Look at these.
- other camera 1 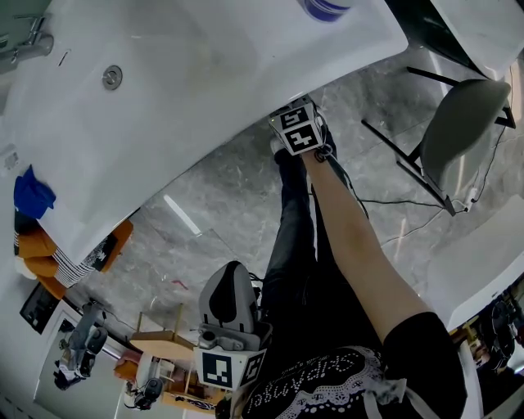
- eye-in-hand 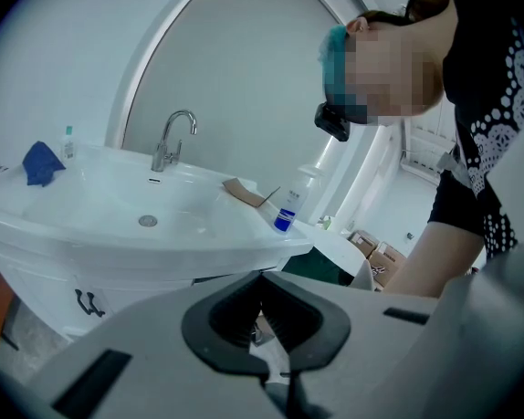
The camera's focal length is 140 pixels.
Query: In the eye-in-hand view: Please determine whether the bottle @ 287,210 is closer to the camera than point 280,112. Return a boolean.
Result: true
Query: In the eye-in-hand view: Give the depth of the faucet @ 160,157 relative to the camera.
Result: I'd estimate 17.5 in.
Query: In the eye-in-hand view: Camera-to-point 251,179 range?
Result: Roughly 40.5 in.
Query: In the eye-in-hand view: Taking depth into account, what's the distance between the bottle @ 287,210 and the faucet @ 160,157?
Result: About 20.7 in, straight-line.
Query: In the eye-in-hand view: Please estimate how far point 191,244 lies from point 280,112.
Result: I'd say 39.5 in.
